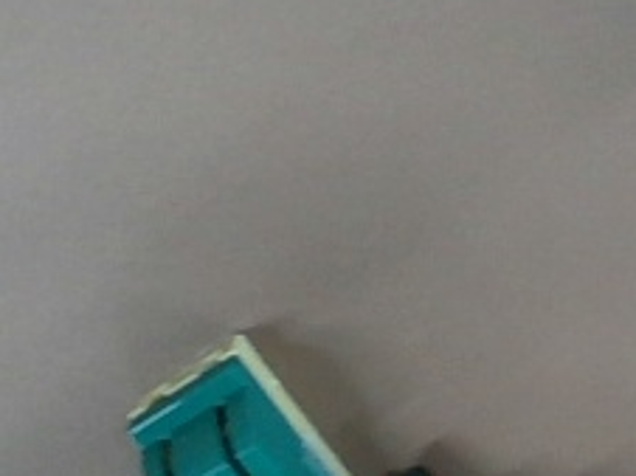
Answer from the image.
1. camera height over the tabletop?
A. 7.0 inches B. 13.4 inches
B
